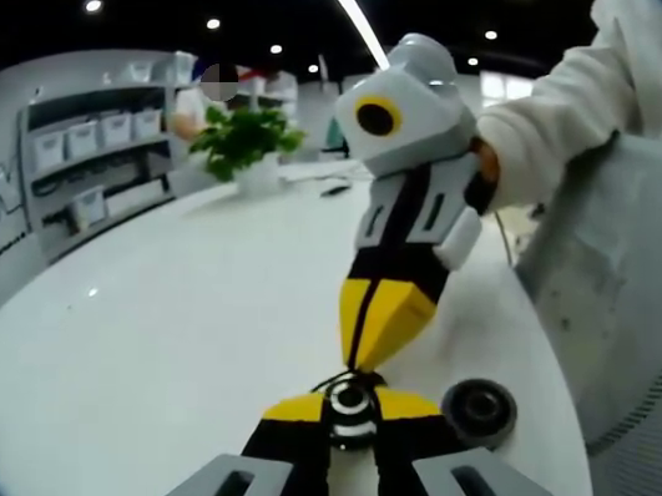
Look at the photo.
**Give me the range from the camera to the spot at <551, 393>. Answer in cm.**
around 10.3 cm

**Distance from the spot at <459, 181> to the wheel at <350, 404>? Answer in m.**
around 0.130 m

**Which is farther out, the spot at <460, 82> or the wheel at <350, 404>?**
the spot at <460, 82>

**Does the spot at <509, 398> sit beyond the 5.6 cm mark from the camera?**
yes

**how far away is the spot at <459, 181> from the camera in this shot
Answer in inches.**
around 5.1 in

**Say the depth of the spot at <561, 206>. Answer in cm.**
around 20.5 cm

